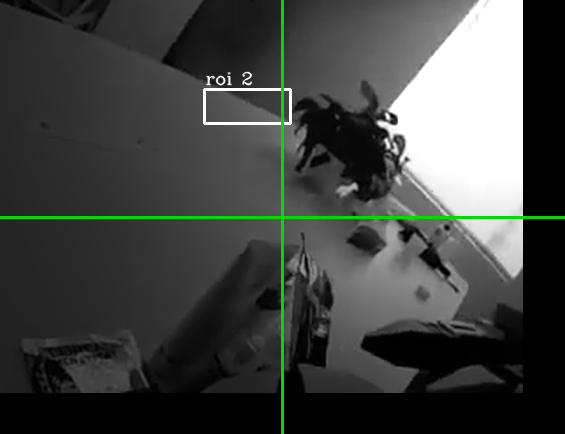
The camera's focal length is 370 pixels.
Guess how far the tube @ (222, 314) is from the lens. Somewhere near 28.2 cm.
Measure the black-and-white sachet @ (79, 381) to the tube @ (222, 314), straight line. ~13.9 cm
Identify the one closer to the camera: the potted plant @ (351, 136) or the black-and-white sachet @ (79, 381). The nearer one is the black-and-white sachet.
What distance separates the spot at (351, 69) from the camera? Depth: 278.3 cm.
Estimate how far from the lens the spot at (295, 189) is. The spot at (295, 189) sits about 103.0 cm away.
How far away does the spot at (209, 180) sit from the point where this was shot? Depth: 72.9 cm.
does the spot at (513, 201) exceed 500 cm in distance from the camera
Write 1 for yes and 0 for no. 0
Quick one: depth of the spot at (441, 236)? Approximately 153.7 cm.
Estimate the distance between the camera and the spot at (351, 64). The depth is 278.6 cm.
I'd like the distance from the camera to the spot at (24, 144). The depth is 43.8 cm.
